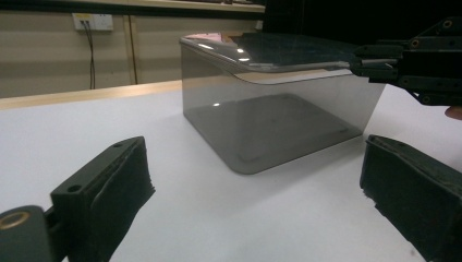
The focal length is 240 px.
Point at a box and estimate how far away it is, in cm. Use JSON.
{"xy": [278, 103], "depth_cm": 20.9}
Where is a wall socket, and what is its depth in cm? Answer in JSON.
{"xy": [100, 21], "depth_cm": 118.5}
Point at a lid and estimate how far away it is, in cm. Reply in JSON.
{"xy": [260, 51], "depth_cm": 25.5}
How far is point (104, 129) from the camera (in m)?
0.29
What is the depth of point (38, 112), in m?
0.30
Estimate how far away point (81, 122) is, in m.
0.29
